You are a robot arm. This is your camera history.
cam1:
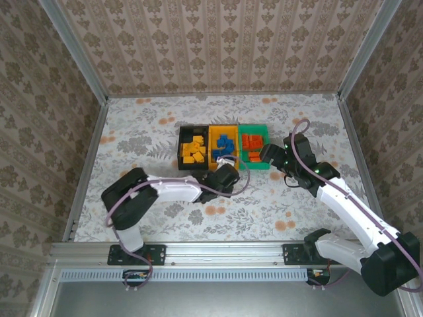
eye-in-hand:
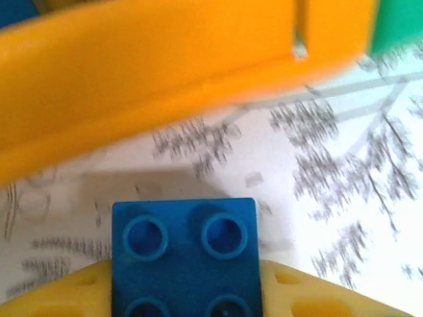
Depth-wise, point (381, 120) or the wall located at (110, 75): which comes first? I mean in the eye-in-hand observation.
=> the wall located at (110, 75)
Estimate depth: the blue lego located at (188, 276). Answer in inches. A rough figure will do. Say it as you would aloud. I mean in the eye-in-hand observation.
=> three inches
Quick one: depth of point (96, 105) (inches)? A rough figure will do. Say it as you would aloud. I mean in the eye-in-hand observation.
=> three inches
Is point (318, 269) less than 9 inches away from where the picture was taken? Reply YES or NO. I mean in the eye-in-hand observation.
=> YES
